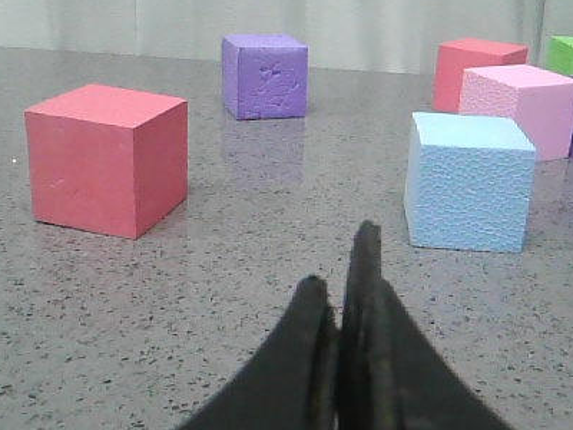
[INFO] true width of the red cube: 8.2 centimeters
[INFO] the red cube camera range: 35.0 centimeters
